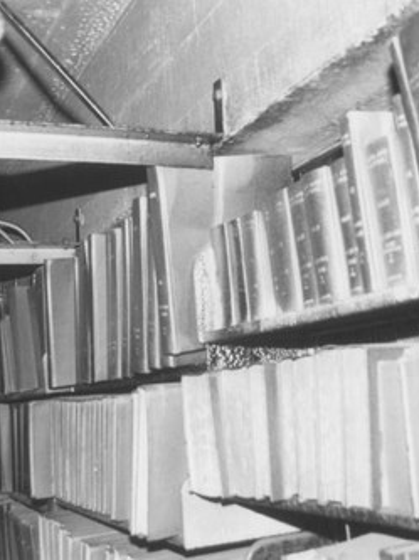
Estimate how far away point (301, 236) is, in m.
1.247
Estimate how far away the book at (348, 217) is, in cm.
113.2
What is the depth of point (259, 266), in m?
1.386
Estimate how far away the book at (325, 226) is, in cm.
118.2
